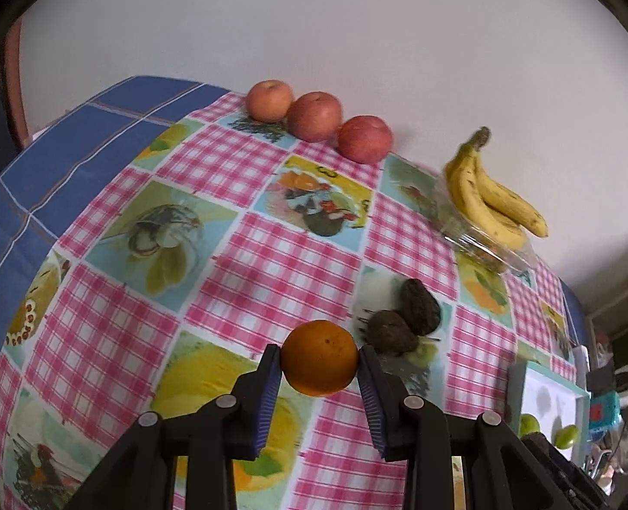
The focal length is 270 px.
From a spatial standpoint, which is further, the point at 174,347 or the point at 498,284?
the point at 498,284

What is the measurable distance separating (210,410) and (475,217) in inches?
12.80

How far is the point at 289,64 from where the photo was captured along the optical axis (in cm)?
35.6

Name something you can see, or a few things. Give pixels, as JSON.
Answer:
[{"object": "table", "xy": [74, 163]}]

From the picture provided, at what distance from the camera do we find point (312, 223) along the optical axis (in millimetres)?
266

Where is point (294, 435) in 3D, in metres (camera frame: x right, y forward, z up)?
(-0.014, 0.158, -0.129)

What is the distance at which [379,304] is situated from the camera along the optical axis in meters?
0.239

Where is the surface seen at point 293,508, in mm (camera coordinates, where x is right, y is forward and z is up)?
(-15, 123, -179)

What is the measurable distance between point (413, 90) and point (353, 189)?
0.207 metres

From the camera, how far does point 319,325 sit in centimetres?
11.0

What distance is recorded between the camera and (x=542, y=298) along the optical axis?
1.182ft

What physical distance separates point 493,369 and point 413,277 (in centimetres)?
15.3

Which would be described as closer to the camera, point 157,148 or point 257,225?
point 257,225

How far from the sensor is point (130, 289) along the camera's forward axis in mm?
179

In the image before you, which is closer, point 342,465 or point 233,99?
point 342,465

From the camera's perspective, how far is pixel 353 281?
24.4cm

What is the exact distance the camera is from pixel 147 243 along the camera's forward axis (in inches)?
8.07

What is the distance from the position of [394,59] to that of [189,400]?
0.477 meters
